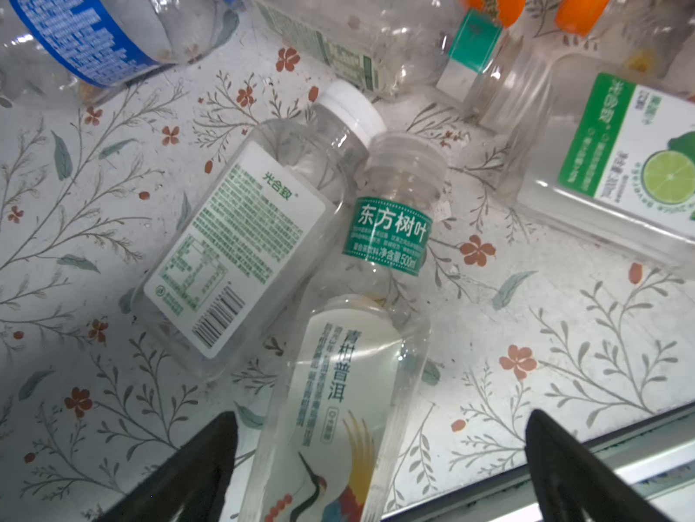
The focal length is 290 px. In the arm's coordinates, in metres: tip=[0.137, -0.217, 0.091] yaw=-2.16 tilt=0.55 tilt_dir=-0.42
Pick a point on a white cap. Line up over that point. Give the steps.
White cap: at (345, 102)
Where the gripper would land: (383, 397)
Gap right in the image ≈ -0.018 m
Gap up in the image ≈ 0.128 m
Image right, in the arm's axes = (cos(yaw), sin(yaw)) = (cos(-2.16), sin(-2.16)) = (-0.556, -0.831)
Image up, in the arm's axes = (-sin(yaw), cos(yaw)) = (0.831, -0.556)
Move = gap right * image right + gap up * image up = -0.018 * (-0.556, -0.831) + 0.128 * (0.831, -0.556) = (0.116, -0.056) m
Target = tip + move = (0.137, -0.217) + (0.116, -0.056) = (0.253, -0.273) m
Length of the move = sqrt(0.116^2 + (-0.056)^2) = 0.129 m
Lined up before moving (within 0.02 m)? 0.129 >= 0.02, so no
